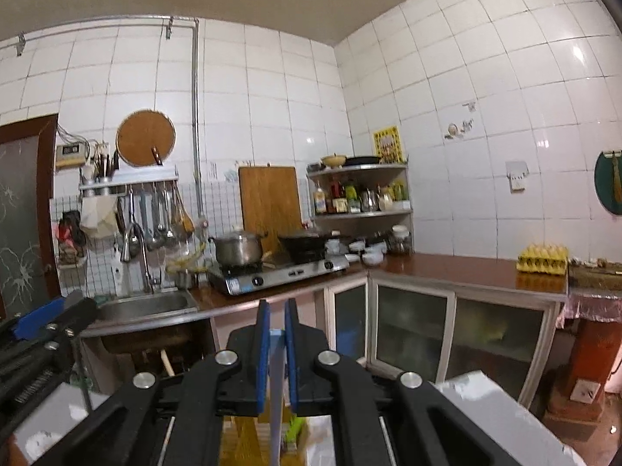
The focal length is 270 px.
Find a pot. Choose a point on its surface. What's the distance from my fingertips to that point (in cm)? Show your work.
Where the fingertips would meet: pixel (277, 310), depth ≈ 12.9 cm
Pot: pixel (239, 247), depth ≈ 130.6 cm
Forward = object depth - fingertip depth = 130.6 - 12.9 = 117.7 cm
Right of the fingertips ≈ -17.7 cm
Down from the fingertips ≈ 2.0 cm
Distance = √(forward² + right² + down²) = √(117.7² + (-17.7)² + 2.0²) = 119.0 cm
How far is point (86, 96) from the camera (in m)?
1.199
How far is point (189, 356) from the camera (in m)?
1.395
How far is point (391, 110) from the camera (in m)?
1.769
